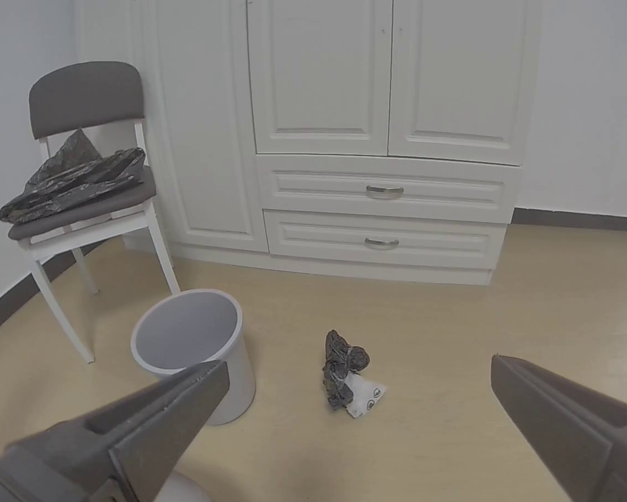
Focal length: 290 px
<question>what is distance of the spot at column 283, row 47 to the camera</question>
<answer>0.664 m</answer>
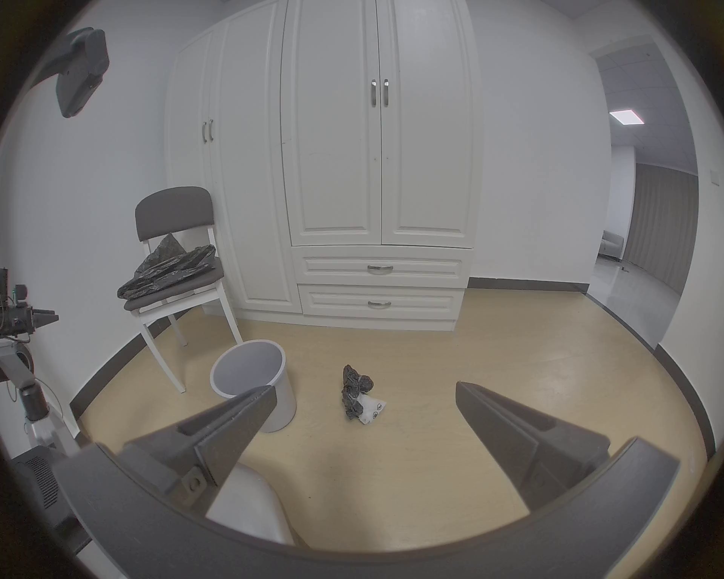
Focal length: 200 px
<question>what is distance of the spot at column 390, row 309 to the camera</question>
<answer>0.934 m</answer>
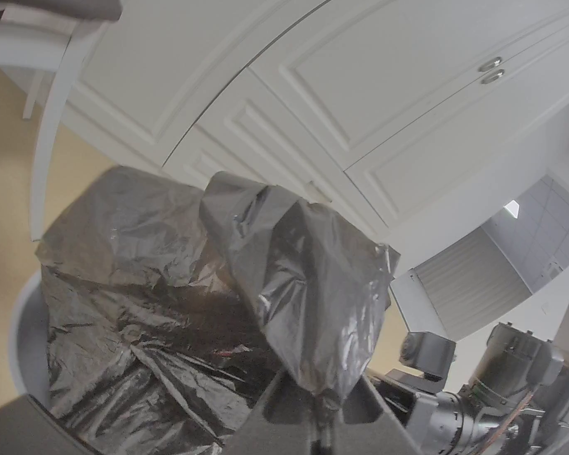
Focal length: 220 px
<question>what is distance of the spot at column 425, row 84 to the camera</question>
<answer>0.446 m</answer>
